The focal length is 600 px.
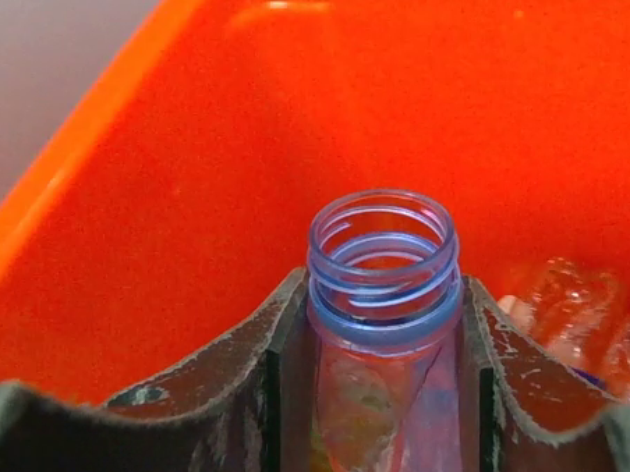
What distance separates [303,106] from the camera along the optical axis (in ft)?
1.09

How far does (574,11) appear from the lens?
0.23 meters

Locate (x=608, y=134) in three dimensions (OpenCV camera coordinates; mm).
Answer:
(141, -49, 270)

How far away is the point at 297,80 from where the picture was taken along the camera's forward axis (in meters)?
0.32

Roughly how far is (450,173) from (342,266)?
0.23 m

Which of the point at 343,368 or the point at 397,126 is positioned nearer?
the point at 343,368

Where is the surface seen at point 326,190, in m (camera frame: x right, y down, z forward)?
(0.009, -0.029, 0.384)

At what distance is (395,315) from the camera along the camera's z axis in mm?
120

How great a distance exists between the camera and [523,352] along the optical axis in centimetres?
9.0

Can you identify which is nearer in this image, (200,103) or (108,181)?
(108,181)

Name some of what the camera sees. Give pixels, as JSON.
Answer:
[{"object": "clear bluish uncapped bottle", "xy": [383, 351]}]

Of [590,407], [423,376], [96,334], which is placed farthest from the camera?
[96,334]

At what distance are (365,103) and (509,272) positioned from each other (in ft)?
0.49

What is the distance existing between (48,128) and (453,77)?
0.728 ft

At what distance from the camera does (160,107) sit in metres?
0.26

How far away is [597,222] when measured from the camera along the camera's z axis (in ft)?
1.05

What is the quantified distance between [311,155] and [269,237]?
0.177ft

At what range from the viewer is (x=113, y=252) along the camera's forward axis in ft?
0.83
